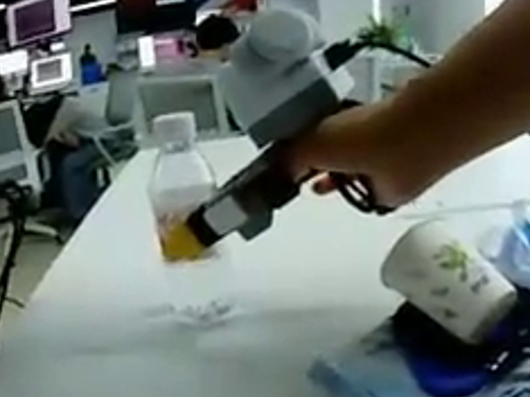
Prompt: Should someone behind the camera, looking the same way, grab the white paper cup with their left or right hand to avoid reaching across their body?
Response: Right

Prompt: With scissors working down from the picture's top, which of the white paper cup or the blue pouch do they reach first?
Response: The white paper cup

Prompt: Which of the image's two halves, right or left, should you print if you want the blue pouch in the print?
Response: Right

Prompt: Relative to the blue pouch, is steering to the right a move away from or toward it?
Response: Toward

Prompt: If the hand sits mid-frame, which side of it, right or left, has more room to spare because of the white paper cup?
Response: Left

